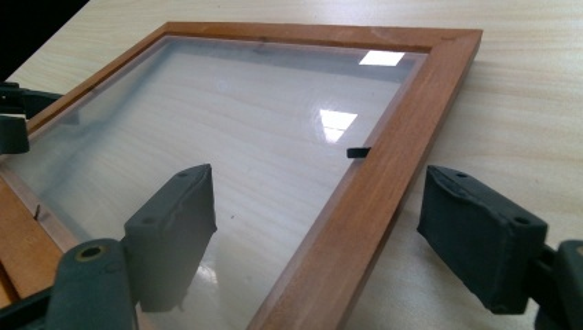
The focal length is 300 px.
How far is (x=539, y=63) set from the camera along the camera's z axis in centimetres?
13.5

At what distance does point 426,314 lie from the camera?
0.340 feet

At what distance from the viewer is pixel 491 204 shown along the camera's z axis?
0.225 ft

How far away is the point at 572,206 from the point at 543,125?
0.035 meters

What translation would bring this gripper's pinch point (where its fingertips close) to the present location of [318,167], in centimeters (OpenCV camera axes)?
(0.5, -0.5, 3.9)

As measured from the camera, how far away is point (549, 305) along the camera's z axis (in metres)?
0.059

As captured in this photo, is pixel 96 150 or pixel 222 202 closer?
pixel 222 202

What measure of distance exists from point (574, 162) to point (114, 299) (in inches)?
5.86

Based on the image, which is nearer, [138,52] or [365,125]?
[365,125]

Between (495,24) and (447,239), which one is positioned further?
(495,24)

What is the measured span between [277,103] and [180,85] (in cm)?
9.8

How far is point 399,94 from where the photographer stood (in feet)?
0.495

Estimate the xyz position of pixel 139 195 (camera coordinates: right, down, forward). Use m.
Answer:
(-0.095, 0.020, 0.187)

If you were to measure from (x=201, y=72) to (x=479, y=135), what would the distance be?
0.197 m

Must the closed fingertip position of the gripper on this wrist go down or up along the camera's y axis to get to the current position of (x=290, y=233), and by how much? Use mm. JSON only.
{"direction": "down", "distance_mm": 25}

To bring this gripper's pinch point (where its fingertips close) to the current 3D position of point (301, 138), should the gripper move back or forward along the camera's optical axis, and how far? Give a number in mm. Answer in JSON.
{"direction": "forward", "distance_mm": 52}

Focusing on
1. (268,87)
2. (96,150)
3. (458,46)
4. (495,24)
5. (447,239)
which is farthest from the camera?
(96,150)

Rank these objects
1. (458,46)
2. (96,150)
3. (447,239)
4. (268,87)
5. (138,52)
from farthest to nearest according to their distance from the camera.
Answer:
(138,52), (96,150), (268,87), (458,46), (447,239)

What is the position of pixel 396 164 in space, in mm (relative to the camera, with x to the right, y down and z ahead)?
(35, 0, 98)

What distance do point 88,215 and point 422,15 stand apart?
0.802 feet

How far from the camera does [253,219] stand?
149 millimetres

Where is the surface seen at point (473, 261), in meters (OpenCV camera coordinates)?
(0.045, 0.024, 0.073)

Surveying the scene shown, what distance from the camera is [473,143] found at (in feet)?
0.419

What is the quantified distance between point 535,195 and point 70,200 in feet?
0.867

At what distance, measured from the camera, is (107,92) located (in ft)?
0.917

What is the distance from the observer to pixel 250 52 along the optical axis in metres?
0.225

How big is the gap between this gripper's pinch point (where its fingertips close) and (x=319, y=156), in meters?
0.044
